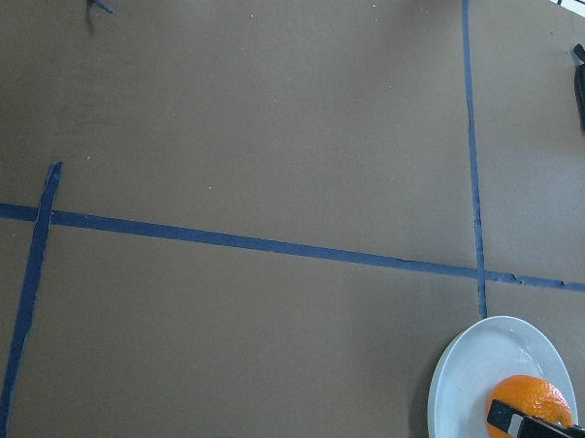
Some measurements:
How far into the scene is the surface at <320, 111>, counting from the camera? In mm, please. 424
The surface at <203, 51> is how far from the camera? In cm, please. 38.5
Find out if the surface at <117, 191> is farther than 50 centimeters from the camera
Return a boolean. false
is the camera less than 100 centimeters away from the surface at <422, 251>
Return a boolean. true
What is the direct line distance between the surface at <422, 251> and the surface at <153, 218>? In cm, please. 25.5
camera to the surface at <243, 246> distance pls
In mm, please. 364
